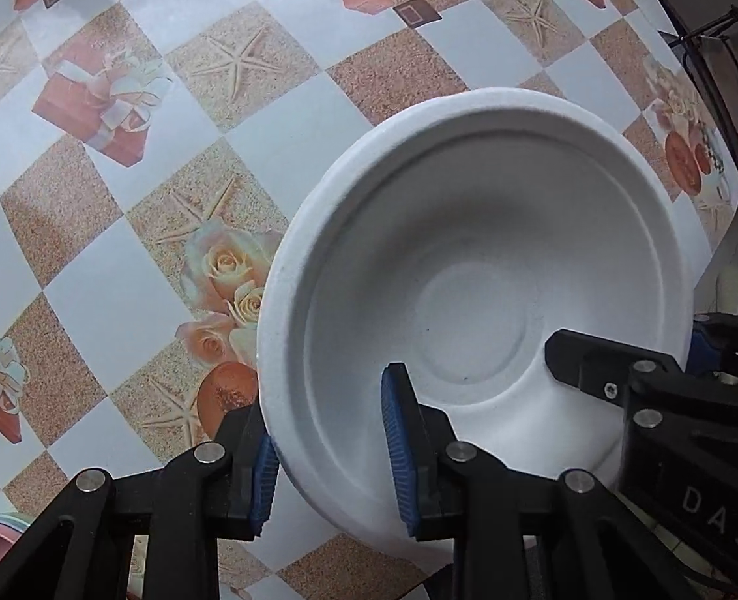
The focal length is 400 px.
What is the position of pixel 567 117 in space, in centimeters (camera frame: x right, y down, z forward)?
(5.6, -4.9, 9.2)

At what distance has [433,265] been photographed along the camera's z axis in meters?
0.129

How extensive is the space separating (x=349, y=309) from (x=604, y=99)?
0.240 meters

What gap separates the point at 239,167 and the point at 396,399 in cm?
13.4

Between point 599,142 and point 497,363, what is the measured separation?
0.267 feet

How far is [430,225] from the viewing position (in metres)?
0.119

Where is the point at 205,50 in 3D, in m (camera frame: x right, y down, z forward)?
(-0.085, -0.132, 0.170)

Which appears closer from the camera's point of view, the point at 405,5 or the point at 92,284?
the point at 92,284

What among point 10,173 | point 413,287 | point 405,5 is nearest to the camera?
point 413,287

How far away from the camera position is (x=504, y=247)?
13.0 centimetres

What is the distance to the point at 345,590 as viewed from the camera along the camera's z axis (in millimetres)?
186

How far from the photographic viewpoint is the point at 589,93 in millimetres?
213

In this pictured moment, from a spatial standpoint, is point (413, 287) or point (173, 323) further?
point (173, 323)

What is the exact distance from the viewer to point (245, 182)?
0.579 ft

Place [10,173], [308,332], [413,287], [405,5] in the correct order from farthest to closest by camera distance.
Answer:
[405,5] > [10,173] > [413,287] > [308,332]

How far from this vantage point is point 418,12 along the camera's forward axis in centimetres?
19.2

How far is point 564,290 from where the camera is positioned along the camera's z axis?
0.133m

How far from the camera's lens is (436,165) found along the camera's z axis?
103 millimetres

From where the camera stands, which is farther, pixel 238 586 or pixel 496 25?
pixel 496 25

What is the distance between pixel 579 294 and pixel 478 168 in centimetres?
6.2

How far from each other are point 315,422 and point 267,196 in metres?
0.117

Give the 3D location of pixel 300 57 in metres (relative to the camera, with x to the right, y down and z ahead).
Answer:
(-0.034, -0.126, 0.180)

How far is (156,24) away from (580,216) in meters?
0.232
